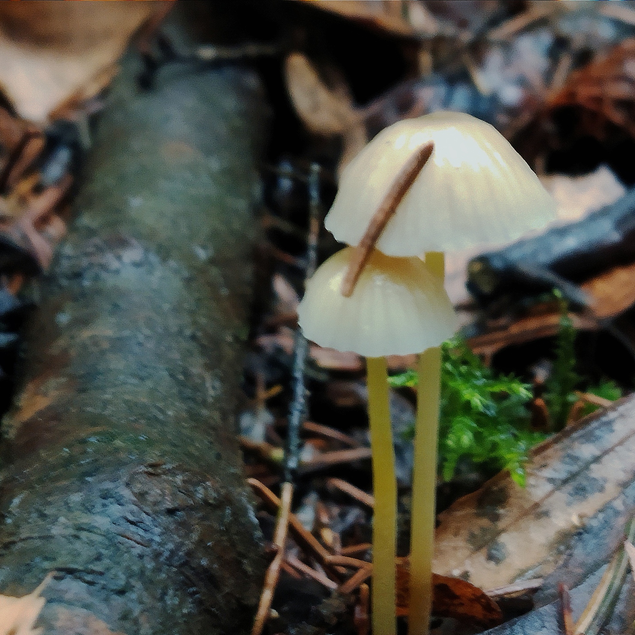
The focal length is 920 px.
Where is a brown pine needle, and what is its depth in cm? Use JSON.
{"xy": [273, 566], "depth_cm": 9.6}
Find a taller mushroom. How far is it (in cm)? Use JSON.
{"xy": [432, 229], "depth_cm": 7.6}
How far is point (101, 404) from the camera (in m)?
0.091
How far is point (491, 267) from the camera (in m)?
0.134
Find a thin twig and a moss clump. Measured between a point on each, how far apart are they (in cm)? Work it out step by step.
Thin twig: pixel (293, 451), depth: about 10.8 cm
Moss clump: pixel (478, 415), depth: about 10.6 cm
Difference in the image plane: about 2.2 cm
Depth difference = 10.8 - 10.6 = 0.2 cm
Distance = sqrt(difference in the image plane^2 + depth difference^2) = sqrt(2.2^2 + 0.2^2) = 2.2 cm
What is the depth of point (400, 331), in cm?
7.8
